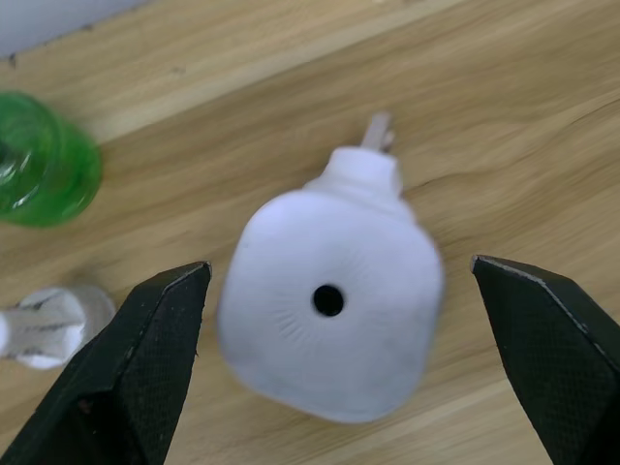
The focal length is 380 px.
Which is the far one, the mosquito repellent heater @ x=329, y=301 or the spot at x=275, y=85?
The spot at x=275, y=85
Which is the far one, the spot at x=108, y=125 or the spot at x=258, y=296?
The spot at x=108, y=125
Which is the far one, the spot at x=234, y=319 or the spot at x=490, y=246?
The spot at x=490, y=246
Which is the far one, the spot at x=56, y=249 or the spot at x=233, y=356?
The spot at x=56, y=249
